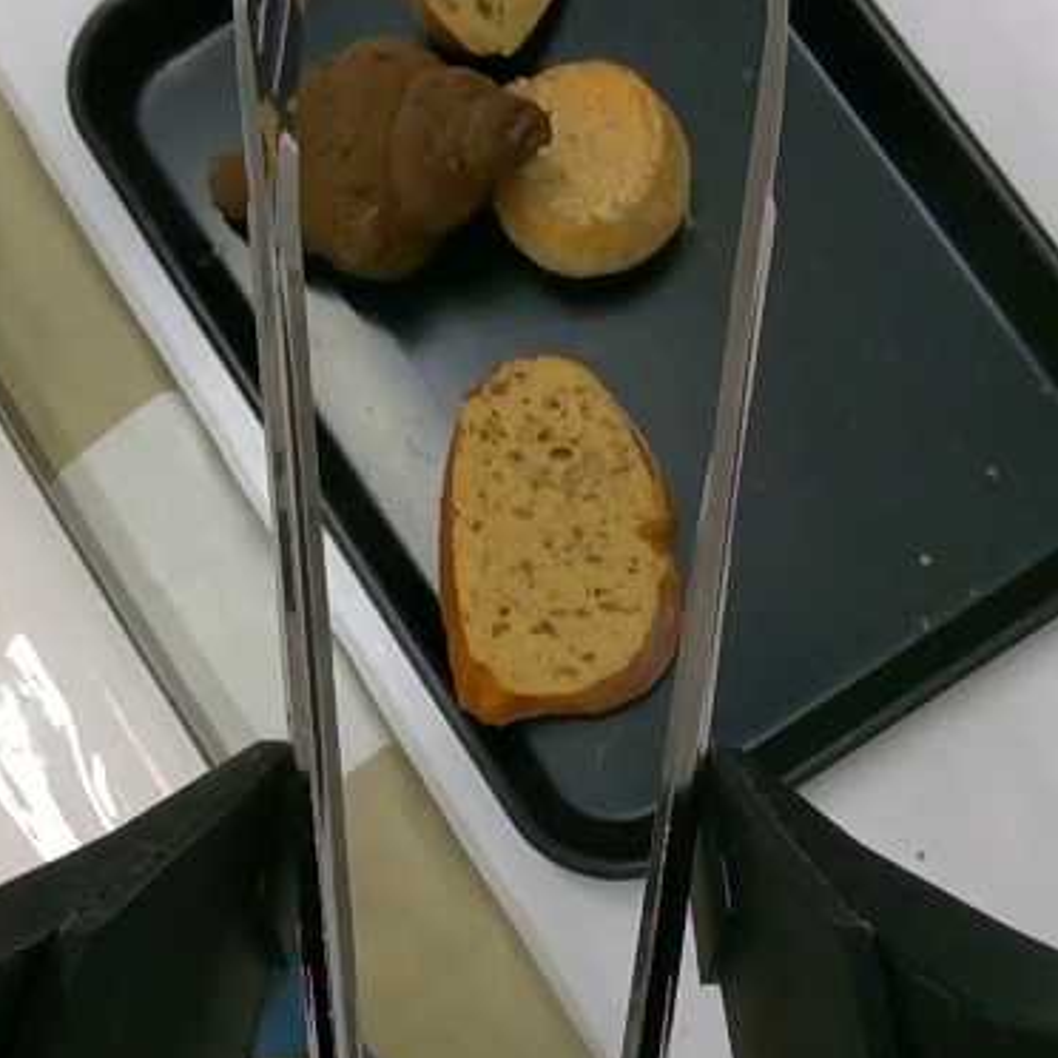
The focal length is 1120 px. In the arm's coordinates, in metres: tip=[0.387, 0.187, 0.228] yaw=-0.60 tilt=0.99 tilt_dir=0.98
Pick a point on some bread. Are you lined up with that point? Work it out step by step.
Bread: at (595, 163)
Spot straight below the gripper: (539, 763)
Offset right in the image ≈ 0.018 m
Offset up in the image ≈ 0.181 m
Image right, in the arm's axes = (cos(yaw), sin(yaw)) = (cos(-0.60), sin(-0.60)) = (0.825, -0.565)
Image up, in the arm's axes = (-sin(yaw), cos(yaw)) = (0.565, 0.825)
Move = offset right * image right + offset up * image up = 0.018 * (0.825, -0.565) + 0.181 * (0.565, 0.825) = (0.117, 0.139) m
Target = tip + move = (0.387, 0.187) + (0.117, 0.139) = (0.504, 0.326) m
Distance to move = sqrt(0.117^2 + 0.139^2) = 0.182 m
Lined up (within 0.02 m)? 0.182 >= 0.02, so no
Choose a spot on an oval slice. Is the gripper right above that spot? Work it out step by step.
Oval slice: at (558, 536)
Spot straight below the gripper: (539, 763)
Offset right in the image ≈ 0.006 m
Offset up in the image ≈ 0.069 m
Image right, in the arm's axes = (cos(yaw), sin(yaw)) = (cos(-0.60), sin(-0.60)) = (0.825, -0.565)
Image up, in the arm's axes = (-sin(yaw), cos(yaw)) = (0.565, 0.825)
Move = offset right * image right + offset up * image up = 0.006 * (0.825, -0.565) + 0.069 * (0.565, 0.825) = (0.044, 0.054) m
Target = tip + move = (0.387, 0.187) + (0.044, 0.054) = (0.431, 0.241) m
Distance to move = sqrt(0.044^2 + 0.054^2) = 0.070 m
Lined up (within 0.02 m)? 0.070 >= 0.02, so no
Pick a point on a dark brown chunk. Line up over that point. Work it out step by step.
Dark brown chunk: at (388, 152)
Spot straight below the gripper: (539, 763)
Offset right in the image ≈ -0.044 m
Offset up in the image ≈ 0.179 m
Image right, in the arm's axes = (cos(yaw), sin(yaw)) = (cos(-0.60), sin(-0.60)) = (0.825, -0.565)
Image up, in the arm's axes = (-sin(yaw), cos(yaw)) = (0.565, 0.825)
Move = offset right * image right + offset up * image up = -0.044 * (0.825, -0.565) + 0.179 * (0.565, 0.825) = (0.065, 0.173) m
Target = tip + move = (0.387, 0.187) + (0.065, 0.173) = (0.452, 0.360) m
Distance to move = sqrt(0.065^2 + 0.173^2) = 0.185 m
Lined up to begin with (within 0.02 m)? 0.185 >= 0.02, so no
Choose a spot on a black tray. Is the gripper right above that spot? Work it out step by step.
Black tray: at (939, 379)
Spot straight below the gripper: (539, 763)
Offset right in the image ≈ 0.132 m
Offset up in the image ≈ 0.126 m
Image right, in the arm's axes = (cos(yaw), sin(yaw)) = (cos(-0.60), sin(-0.60)) = (0.825, -0.565)
Image up, in the arm's axes = (-sin(yaw), cos(yaw)) = (0.565, 0.825)
Move = offset right * image right + offset up * image up = 0.132 * (0.825, -0.565) + 0.126 * (0.565, 0.825) = (0.180, 0.029) m
Target = tip + move = (0.387, 0.187) + (0.180, 0.029) = (0.567, 0.216) m
Distance to move = sqrt(0.180^2 + 0.029^2) = 0.182 m
Lined up (within 0.02 m)? 0.182 >= 0.02, so no
